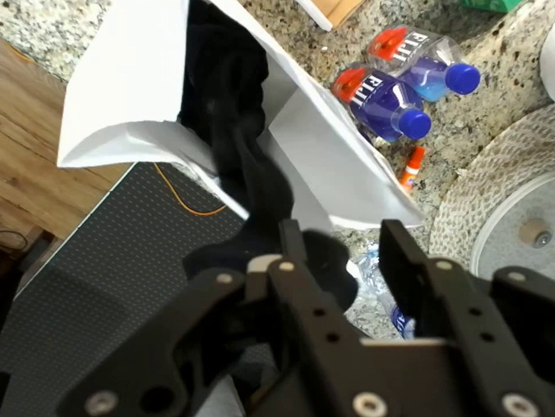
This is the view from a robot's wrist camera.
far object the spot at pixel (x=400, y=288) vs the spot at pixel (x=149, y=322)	spot at pixel (x=400, y=288)
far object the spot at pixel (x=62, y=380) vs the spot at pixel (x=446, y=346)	spot at pixel (x=62, y=380)
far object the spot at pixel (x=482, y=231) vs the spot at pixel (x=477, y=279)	spot at pixel (x=482, y=231)
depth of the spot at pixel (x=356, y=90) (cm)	53.4
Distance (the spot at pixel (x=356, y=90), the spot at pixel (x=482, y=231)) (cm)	29.2
